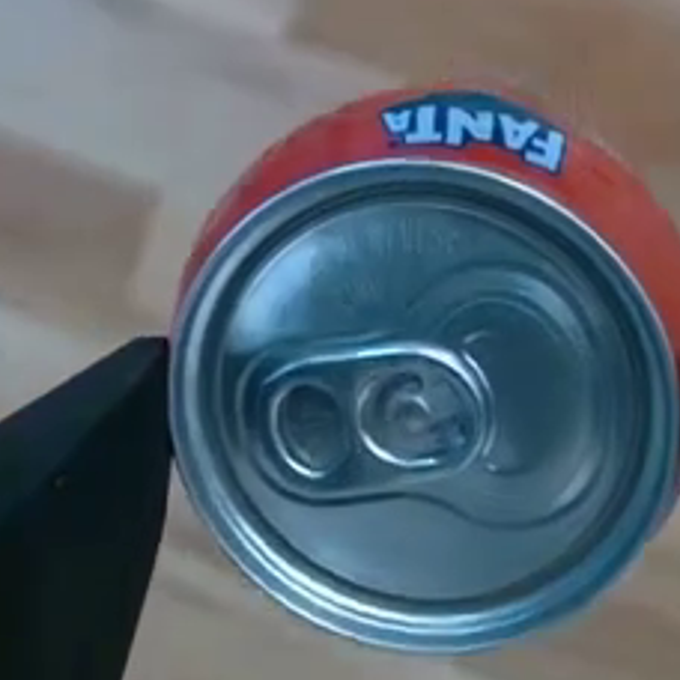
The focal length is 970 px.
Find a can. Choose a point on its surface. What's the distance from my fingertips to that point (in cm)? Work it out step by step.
Where the fingertips would meet: at (467, 387), depth ~ 10.9 cm
Can: at (439, 329), depth ~ 10.1 cm
Forward = object depth - fingertip depth = 10.1 - 10.9 = -0.8 cm
Right of the fingertips ~ -0.4 cm
Down from the fingertips ~ -0.7 cm
Distance = sqrt(forward**2 + right**2 + down**2) = sqrt((-0.8)**2 + (-0.4)**2 + (-0.7)**2) = 1.1 cm
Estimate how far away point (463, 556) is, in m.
0.105
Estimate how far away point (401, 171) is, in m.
0.098
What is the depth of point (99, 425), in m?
0.080
